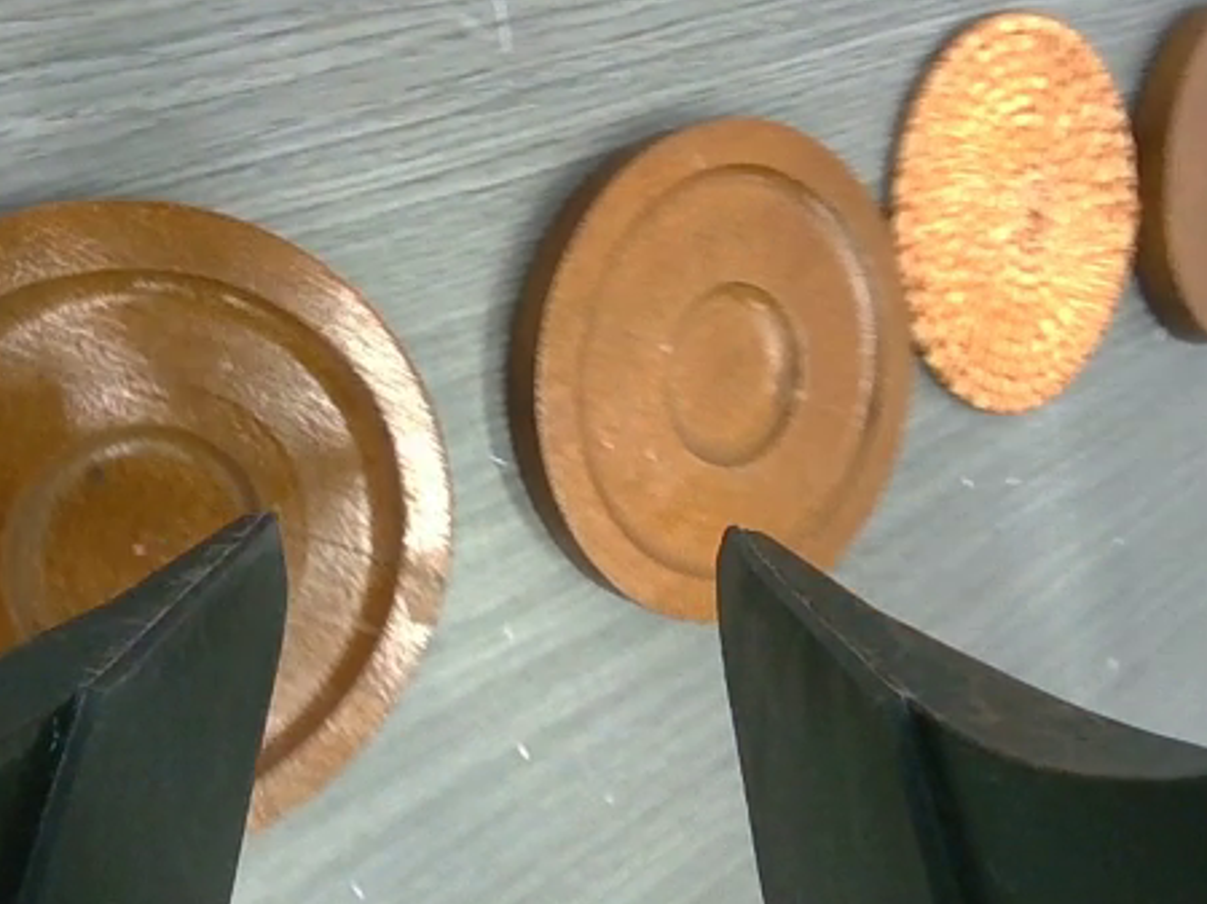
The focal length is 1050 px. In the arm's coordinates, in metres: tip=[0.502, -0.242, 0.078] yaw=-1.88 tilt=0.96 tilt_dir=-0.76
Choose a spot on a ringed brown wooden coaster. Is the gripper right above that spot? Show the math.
Ringed brown wooden coaster: at (73, 387)
Spot straight below the gripper: (369, 505)
Error right in the picture ≈ -0.049 m
Error up in the picture ≈ 0.021 m
Picture right, in the arm's axes = (cos(yaw), sin(yaw)) = (cos(-1.88), sin(-1.88)) = (-0.304, -0.953)
Picture up, in the arm's axes = (-sin(yaw), cos(yaw)) = (0.953, -0.304)
Move = error right × picture right + error up × picture up = -0.049 × (-0.304, -0.953) + 0.021 × (0.953, -0.304) = (0.035, 0.040) m
New position = tip + move = (0.502, -0.242) + (0.035, 0.040) = (0.537, -0.202) m
Distance to move = √(0.035² + 0.040²) = 0.053 m
Lined up (within 0.02 m)? 0.053 ≥ 0.02, so no
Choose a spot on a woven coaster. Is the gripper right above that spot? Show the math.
Woven coaster: at (1015, 175)
Spot straight below the gripper: (369, 505)
Error right in the picture ≈ 0.187 m
Error up in the picture ≈ 0.076 m
Picture right, in the arm's axes = (cos(yaw), sin(yaw)) = (cos(-1.88), sin(-1.88)) = (-0.304, -0.953)
Picture up, in the arm's axes = (-sin(yaw), cos(yaw)) = (0.953, -0.304)
Move = error right × picture right + error up × picture up = 0.187 × (-0.304, -0.953) + 0.076 × (0.953, -0.304) = (0.016, -0.201) m
New position = tip + move = (0.502, -0.242) + (0.016, -0.201) = (0.518, -0.443) m
Distance to move = √(0.016² + (-0.201)²) = 0.202 m
Lined up (within 0.02 m)? 0.202 ≥ 0.02, so no
